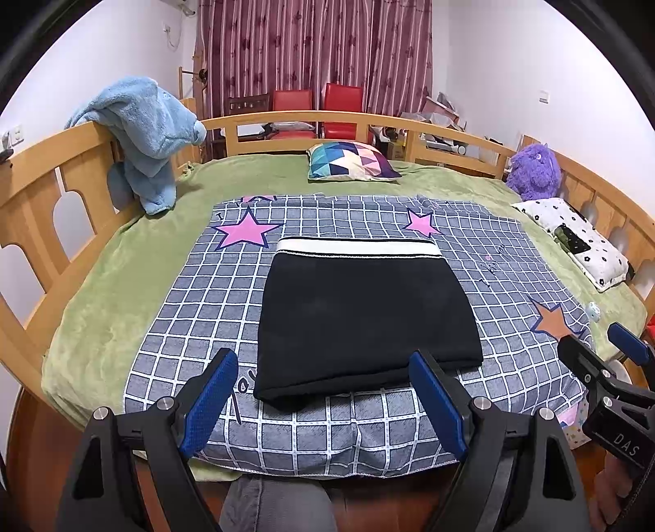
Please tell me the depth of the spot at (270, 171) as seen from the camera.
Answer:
Roughly 38.4 inches
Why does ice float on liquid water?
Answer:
Ice floats because water expands as it freezes, making ice less dense than liquid water.
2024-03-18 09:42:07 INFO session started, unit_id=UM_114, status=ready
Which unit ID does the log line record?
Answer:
The log line records the unit ID UM_114.
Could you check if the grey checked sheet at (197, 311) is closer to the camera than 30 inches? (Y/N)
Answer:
Y
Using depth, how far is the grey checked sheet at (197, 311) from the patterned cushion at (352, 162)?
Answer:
Roughly 31.7 inches
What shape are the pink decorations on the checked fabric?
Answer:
Five-pointed stars
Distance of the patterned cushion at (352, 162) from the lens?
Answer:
Roughly 35.6 inches
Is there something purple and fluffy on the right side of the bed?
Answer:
Yes, a purple fluffy item sits near the right-hand rail.
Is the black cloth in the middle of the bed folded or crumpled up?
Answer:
Neatly folded
